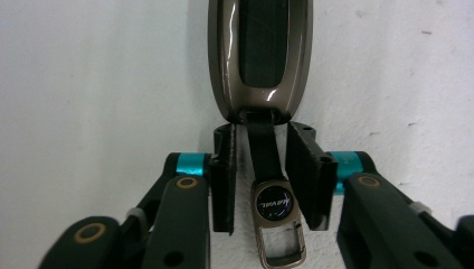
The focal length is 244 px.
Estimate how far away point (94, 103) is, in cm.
10.6
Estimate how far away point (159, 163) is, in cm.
10.8
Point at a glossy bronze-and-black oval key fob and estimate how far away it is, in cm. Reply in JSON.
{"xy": [260, 57], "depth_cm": 9.2}
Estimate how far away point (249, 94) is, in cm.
9.3
